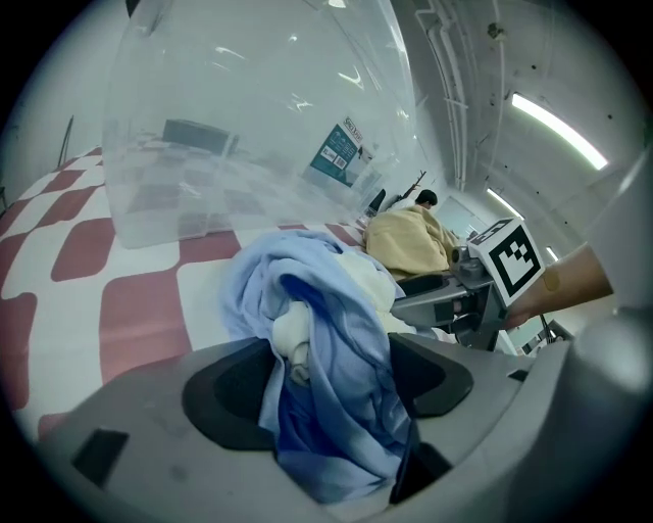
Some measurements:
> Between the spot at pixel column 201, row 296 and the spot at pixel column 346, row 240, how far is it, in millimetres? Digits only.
294
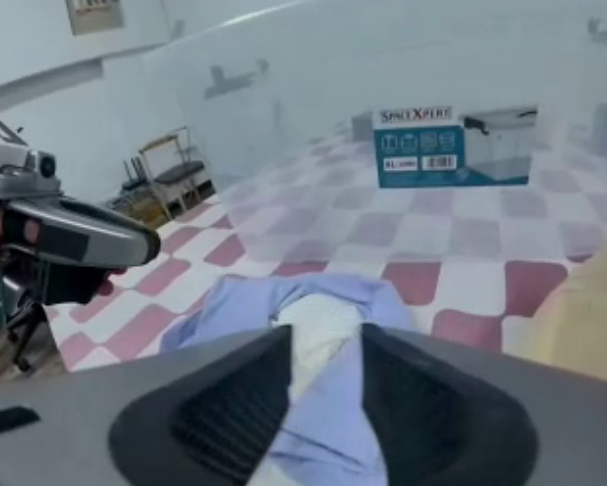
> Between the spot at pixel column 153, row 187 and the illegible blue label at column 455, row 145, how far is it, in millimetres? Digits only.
2493
